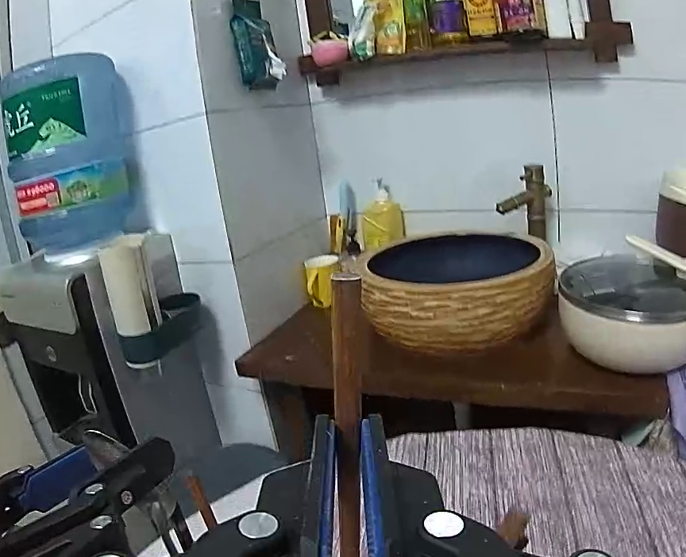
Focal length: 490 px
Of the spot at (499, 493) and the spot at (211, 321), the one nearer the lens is the spot at (499, 493).
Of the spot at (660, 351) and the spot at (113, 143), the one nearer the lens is the spot at (660, 351).
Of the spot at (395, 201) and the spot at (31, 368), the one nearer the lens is the spot at (31, 368).
